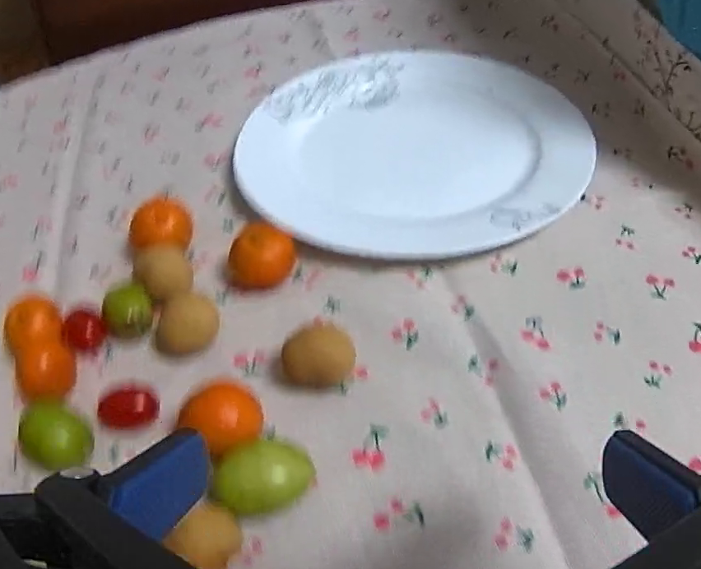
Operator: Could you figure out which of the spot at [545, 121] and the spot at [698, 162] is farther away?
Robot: The spot at [545, 121]
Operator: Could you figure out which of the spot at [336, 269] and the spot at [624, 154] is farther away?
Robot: The spot at [624, 154]
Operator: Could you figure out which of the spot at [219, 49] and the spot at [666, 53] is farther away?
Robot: The spot at [219, 49]
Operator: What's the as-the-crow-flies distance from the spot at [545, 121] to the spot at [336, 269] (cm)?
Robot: About 16.2 cm
